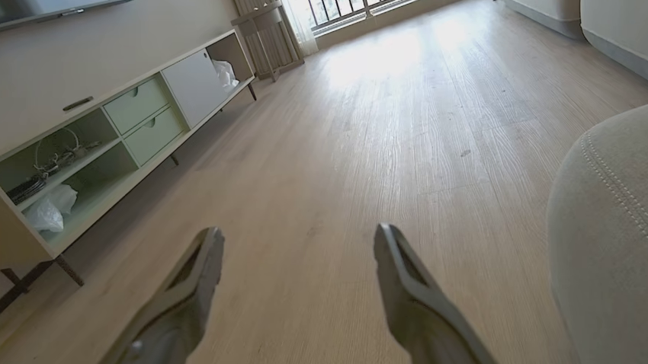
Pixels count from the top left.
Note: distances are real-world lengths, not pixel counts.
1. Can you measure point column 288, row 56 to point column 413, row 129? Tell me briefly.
It comes to 2.04 metres.
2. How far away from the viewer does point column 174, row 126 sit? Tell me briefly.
It's 1.75 metres away.
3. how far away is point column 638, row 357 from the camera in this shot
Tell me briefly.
I'd estimate 0.29 metres.
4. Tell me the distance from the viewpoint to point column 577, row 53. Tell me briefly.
Point column 577, row 53 sits about 1.39 metres away.
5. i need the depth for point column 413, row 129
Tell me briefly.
Roughly 1.34 metres from the viewpoint.
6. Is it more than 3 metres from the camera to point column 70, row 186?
No
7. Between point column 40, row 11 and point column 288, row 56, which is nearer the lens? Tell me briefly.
I'd say point column 40, row 11.
